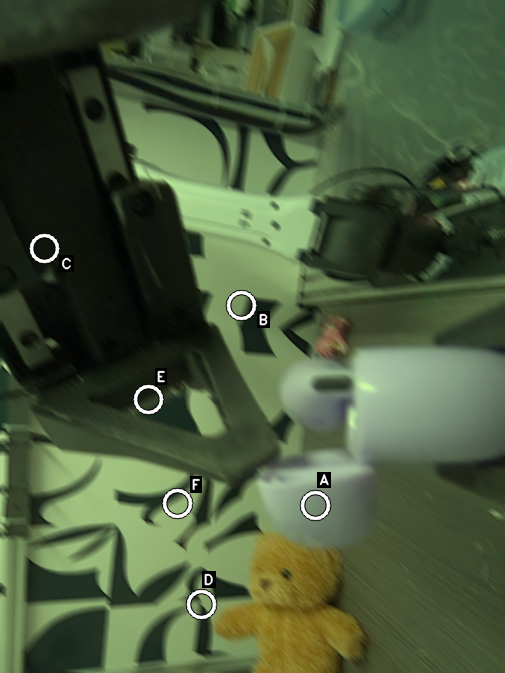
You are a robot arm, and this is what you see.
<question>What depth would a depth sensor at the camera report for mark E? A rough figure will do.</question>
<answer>About 14 centimeters.</answer>
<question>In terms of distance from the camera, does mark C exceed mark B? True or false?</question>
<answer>False.</answer>
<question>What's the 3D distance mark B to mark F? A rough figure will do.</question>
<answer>About 38 centimeters.</answer>
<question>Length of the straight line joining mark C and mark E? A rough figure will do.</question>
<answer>About 6 centimeters.</answer>
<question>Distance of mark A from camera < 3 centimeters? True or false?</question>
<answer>False.</answer>
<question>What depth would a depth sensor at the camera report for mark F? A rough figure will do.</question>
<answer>About 75 centimeters.</answer>
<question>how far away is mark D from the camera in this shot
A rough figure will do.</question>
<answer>About 77 centimeters.</answer>
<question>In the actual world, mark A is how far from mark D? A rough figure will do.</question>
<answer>About 86 centimeters.</answer>
